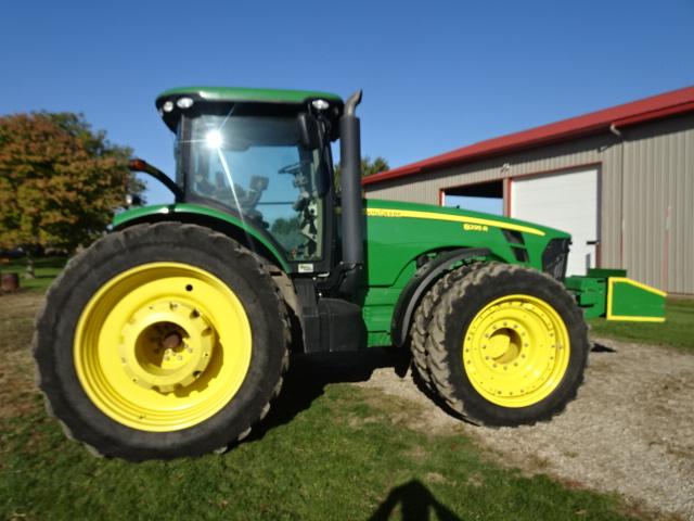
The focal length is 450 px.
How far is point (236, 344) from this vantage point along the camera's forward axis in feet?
9.14

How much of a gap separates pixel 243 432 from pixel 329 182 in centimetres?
176

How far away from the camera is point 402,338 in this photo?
3320 mm

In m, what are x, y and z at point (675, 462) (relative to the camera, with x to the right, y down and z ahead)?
(1.89, 1.17, 2.61)

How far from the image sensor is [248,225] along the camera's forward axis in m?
3.13

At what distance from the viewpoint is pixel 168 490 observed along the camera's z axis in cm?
226

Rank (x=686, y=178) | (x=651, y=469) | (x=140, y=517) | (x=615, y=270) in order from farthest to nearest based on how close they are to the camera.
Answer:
(x=686, y=178) → (x=615, y=270) → (x=651, y=469) → (x=140, y=517)

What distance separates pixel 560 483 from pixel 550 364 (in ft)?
3.50

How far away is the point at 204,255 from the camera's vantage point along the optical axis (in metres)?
2.68

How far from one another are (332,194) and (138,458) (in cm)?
206

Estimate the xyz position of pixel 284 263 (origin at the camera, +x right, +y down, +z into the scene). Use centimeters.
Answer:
(-44, 2, 319)

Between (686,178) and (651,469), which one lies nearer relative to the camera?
(651,469)

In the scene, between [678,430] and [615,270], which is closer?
[678,430]

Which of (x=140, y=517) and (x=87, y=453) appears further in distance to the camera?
(x=87, y=453)

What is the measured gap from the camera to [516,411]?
3076 millimetres

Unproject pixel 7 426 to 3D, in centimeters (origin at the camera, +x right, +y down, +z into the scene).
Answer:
(-228, 111, 304)

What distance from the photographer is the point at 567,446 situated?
2787 millimetres

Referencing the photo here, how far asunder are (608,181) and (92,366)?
39.3ft

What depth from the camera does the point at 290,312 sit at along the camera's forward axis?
3.19 meters

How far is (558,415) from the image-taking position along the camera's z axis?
3.24 m

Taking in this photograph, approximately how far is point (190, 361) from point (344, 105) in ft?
6.44

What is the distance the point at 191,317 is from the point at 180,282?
0.23 m

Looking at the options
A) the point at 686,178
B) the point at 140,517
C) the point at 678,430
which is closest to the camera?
the point at 140,517
